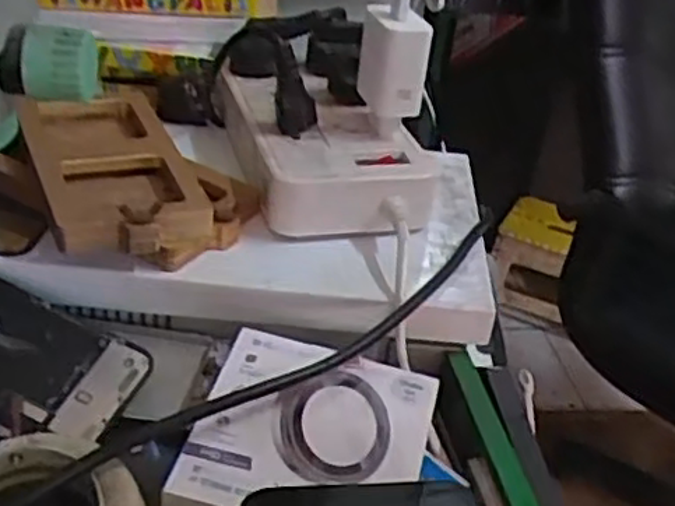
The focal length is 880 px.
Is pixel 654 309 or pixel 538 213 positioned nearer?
pixel 654 309

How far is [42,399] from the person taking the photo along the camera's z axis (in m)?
0.43

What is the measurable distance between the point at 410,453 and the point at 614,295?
653 millimetres

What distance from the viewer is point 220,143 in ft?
2.11

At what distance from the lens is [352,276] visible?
48.9cm

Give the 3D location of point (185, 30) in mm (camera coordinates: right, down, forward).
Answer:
(-120, -176, 700)

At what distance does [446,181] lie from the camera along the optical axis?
0.60 meters

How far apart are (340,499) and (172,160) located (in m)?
0.30

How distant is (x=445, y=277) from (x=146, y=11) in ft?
1.17

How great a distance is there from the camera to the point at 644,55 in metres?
1.03

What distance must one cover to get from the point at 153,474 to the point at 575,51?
1074 millimetres

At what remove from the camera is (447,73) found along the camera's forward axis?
3.782ft

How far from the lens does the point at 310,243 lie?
509 millimetres

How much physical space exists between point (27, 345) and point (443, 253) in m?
0.23

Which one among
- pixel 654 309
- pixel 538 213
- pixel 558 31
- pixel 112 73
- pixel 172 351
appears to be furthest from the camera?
pixel 538 213

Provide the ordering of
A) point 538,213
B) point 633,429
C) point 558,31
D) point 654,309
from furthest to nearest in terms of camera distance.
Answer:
1. point 538,213
2. point 633,429
3. point 558,31
4. point 654,309

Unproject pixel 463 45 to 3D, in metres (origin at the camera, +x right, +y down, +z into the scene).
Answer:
(0.212, -0.350, 1.469)

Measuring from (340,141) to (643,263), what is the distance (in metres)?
0.57

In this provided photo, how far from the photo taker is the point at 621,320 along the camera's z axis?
100.5 cm

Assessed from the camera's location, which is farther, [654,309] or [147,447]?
[654,309]

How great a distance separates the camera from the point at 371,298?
477 millimetres

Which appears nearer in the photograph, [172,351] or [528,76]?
[172,351]

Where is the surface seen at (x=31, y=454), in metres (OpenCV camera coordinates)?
(-0.129, 0.085, 0.376)
